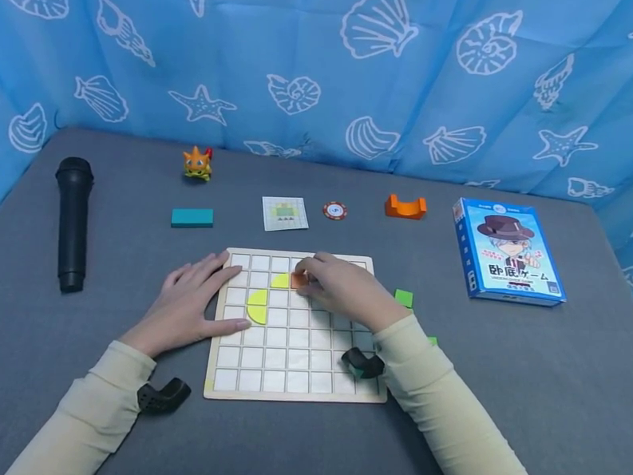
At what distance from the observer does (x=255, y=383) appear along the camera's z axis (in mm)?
471

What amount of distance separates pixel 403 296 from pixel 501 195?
1.026ft

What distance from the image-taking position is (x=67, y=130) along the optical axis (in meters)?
0.67

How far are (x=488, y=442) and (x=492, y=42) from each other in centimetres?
50.8

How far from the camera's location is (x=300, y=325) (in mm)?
518

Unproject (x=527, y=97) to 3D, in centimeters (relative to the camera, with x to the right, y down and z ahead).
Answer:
(30.3, -22.4, 54.4)

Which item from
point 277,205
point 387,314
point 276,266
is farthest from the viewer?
point 277,205

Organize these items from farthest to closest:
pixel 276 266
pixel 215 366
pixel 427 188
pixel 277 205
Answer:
pixel 427 188 → pixel 277 205 → pixel 276 266 → pixel 215 366

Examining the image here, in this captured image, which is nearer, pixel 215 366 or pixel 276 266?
pixel 215 366

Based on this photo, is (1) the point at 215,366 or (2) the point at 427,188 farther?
(2) the point at 427,188

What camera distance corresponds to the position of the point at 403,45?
49.1cm

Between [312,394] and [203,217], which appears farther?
[203,217]

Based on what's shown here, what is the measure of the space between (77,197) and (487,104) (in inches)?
25.09

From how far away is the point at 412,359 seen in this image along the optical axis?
40.9cm

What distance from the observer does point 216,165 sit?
0.67 meters

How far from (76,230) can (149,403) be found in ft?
0.95

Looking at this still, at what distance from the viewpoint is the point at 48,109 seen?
0.62m

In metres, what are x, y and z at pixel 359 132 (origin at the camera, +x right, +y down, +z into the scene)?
(0.072, -0.195, 0.624)

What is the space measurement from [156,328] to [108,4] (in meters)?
0.46

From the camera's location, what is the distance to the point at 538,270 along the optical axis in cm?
58.6

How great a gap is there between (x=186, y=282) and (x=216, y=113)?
0.32 meters

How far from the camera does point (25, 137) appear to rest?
22.80 inches

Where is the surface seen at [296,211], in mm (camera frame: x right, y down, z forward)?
(-34, -47, 621)
